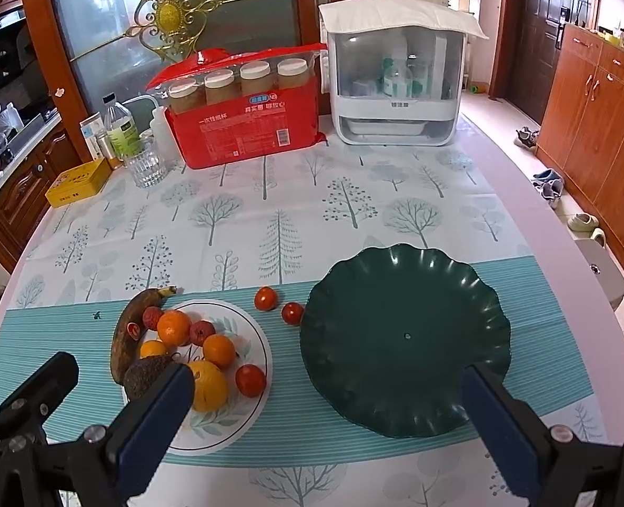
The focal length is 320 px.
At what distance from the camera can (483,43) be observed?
94.07 inches

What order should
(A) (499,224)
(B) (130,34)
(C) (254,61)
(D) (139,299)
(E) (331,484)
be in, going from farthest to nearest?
(B) (130,34) → (C) (254,61) → (A) (499,224) → (D) (139,299) → (E) (331,484)

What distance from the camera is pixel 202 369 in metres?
0.300

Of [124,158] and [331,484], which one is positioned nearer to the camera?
[331,484]

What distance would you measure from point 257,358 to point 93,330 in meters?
0.270

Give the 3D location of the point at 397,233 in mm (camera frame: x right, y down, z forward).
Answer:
(125, -30, 461)

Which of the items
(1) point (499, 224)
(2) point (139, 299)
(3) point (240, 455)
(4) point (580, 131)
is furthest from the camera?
(4) point (580, 131)

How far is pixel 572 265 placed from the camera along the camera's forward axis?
38.5cm

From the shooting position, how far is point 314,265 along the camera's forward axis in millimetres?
436

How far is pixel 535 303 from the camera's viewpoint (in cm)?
35.6

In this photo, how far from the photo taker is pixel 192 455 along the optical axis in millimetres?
279

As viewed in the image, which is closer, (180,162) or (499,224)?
(499,224)

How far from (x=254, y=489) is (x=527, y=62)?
3.413 metres

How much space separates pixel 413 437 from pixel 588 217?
6.122 ft

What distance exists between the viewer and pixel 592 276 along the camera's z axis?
1.204 ft

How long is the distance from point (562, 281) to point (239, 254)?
0.489 metres

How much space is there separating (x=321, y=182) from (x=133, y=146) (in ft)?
1.573

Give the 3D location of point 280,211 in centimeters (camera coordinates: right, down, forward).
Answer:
(-5.2, -6.8, 51.7)

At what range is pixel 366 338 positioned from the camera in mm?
347

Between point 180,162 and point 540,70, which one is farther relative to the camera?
point 540,70

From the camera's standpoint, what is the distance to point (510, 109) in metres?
2.432

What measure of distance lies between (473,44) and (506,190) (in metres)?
3.029

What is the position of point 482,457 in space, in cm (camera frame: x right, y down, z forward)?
(17.3, 20.8, 24.6)
